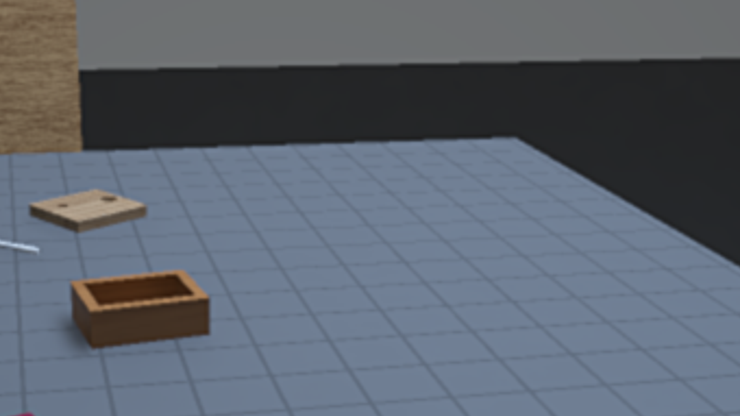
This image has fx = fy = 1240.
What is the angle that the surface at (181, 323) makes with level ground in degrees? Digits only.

90

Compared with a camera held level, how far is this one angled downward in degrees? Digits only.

16

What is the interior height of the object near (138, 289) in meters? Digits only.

0.020

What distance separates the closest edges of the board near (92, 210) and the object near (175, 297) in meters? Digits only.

0.195

